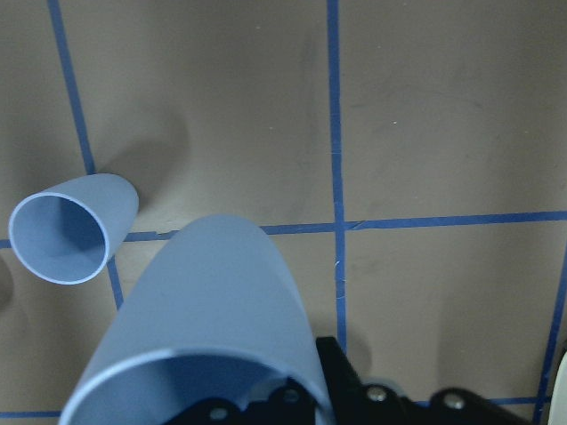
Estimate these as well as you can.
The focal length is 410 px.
Operator: What is the distance between the camera and pixel (477, 207), in inches?
Robot: I'd estimate 16.1 inches.
Operator: What is the distance between the camera and pixel (412, 147), in inches?
Robot: I'd estimate 15.3 inches.
Operator: What is the distance between the camera and pixel (364, 38), in inches?
Robot: I'd estimate 14.1 inches.
